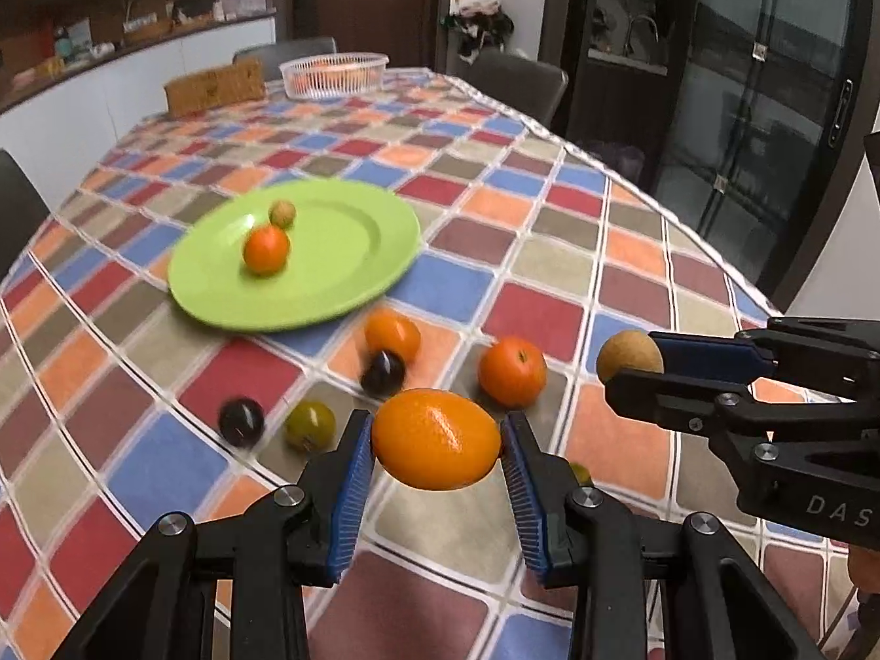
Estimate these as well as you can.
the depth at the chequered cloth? Its depth is about 153 mm.
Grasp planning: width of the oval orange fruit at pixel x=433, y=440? 36 mm wide.
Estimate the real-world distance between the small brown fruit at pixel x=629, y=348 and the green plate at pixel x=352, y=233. They're about 267 mm apart.
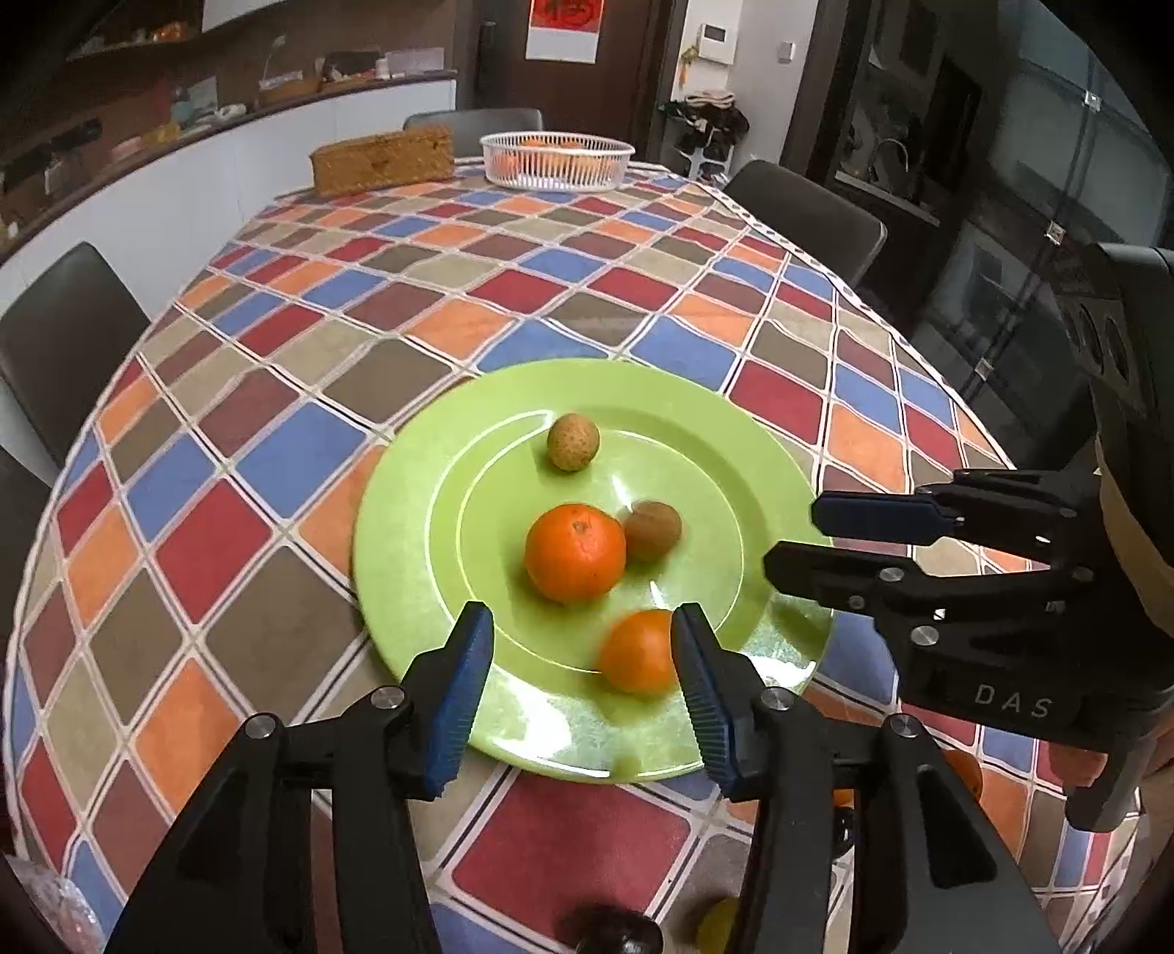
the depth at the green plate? Its depth is about 203 mm.
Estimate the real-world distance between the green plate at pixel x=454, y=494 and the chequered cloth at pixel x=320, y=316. They're about 245 mm apart.
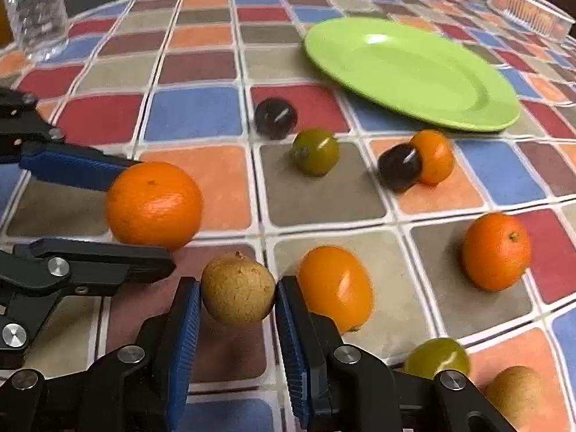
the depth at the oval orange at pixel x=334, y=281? Its depth is about 131 mm.
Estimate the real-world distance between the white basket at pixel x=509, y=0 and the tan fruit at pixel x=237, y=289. They're about 905 mm apart.
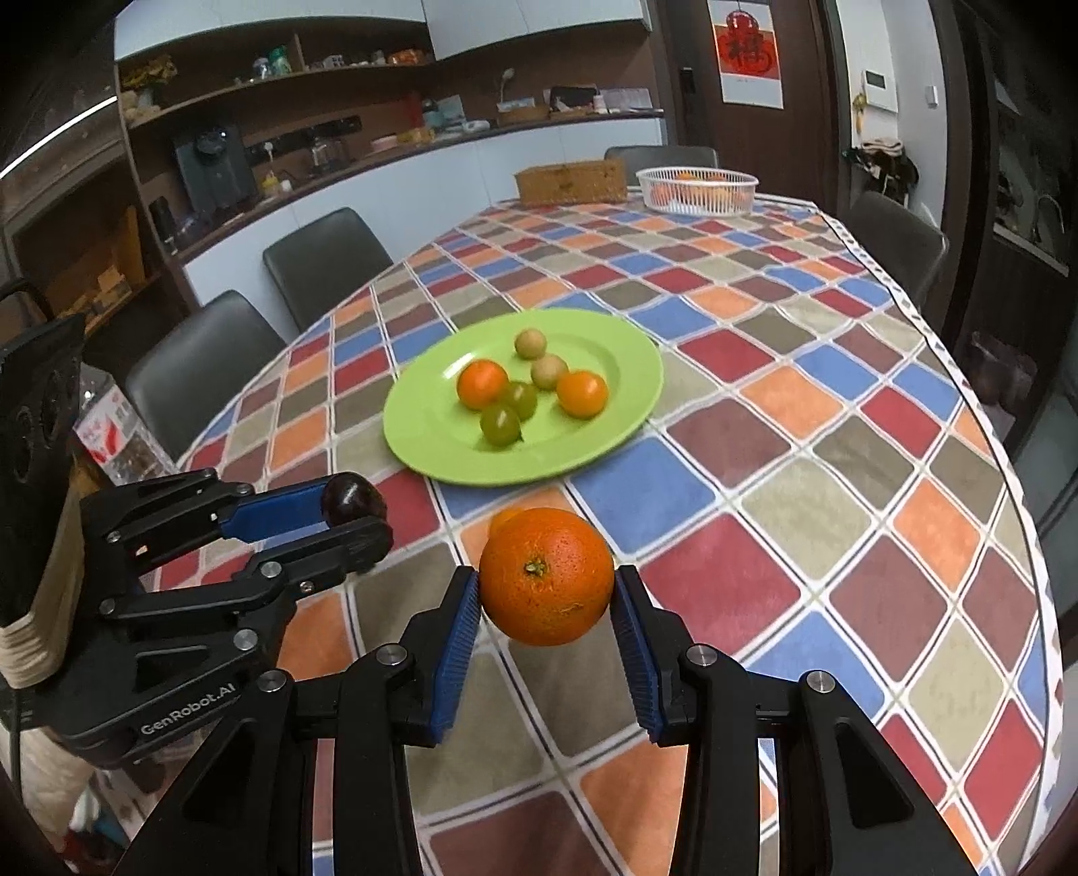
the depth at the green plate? Its depth is about 295 mm.
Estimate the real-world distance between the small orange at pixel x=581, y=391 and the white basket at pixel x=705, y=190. They're about 638 mm apart.
